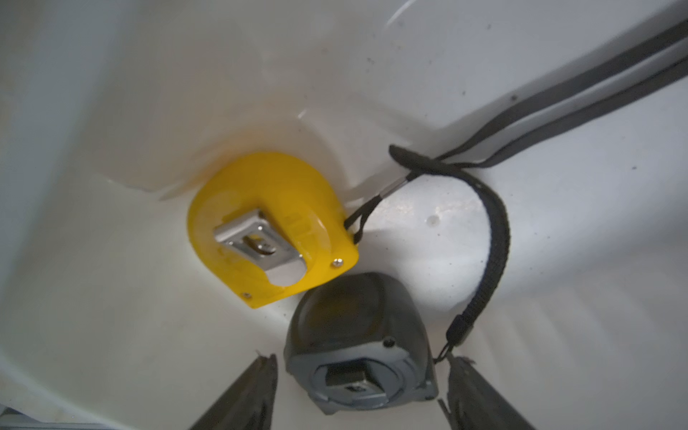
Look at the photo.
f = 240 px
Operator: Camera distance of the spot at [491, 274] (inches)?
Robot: about 4.4 inches
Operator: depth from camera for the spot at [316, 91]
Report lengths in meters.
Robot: about 0.077 meters
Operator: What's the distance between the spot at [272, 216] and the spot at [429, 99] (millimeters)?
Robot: about 61 millimeters
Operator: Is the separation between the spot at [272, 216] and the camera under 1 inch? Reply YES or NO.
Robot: NO
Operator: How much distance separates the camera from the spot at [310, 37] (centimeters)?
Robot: about 7.0 centimeters
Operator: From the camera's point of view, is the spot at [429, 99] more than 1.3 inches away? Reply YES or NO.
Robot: YES
